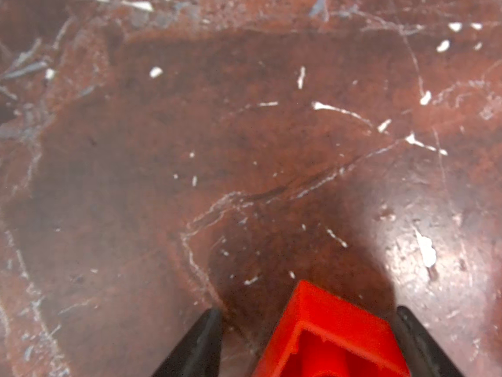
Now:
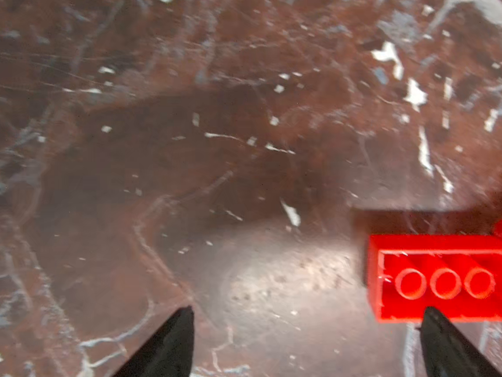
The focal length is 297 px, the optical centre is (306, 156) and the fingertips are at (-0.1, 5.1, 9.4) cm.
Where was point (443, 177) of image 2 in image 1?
out of view
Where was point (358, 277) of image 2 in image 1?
out of view
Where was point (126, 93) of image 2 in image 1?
[195, 17]
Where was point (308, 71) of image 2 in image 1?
[495, 24]
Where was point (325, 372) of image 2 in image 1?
out of view
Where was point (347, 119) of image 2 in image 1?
out of view
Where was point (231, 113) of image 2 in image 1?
[360, 75]
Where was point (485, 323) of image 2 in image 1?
out of view
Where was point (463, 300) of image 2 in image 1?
out of view
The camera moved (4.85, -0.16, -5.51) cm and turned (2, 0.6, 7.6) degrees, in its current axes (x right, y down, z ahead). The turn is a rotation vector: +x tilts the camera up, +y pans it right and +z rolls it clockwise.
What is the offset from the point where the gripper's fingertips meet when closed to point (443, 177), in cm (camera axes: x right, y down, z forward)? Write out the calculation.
Same point in image 1: out of view, so can't triangulate
Estimated depth: about 15.2 cm
Right of the camera = (x - centre x) * depth / focal length = (443 - 306) * 15.2 / 297 = 7.0 cm
Down from the camera = (y - centre y) * depth / focal length = (177 - 156) * 15.2 / 297 = 1.1 cm
From the fingertips = (right, down, depth) - fingertips = (7.0, 1.1, 15.2) - (-0.1, 5.1, 9.4) = (7.1, -4.0, 5.8) cm
Between the fingers? no
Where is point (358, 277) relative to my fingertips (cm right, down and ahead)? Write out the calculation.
Same point in image 1: out of view, so can't triangulate
Estimated depth: about 15.5 cm
Right of the camera: about 2.7 cm
Down from the camera: about 5.9 cm
From the fingertips = (right, down, depth) - fingertips = (2.7, 5.9, 15.5) - (-0.1, 5.1, 9.4) = (2.8, 0.8, 6.1) cm
Between the fingers? no
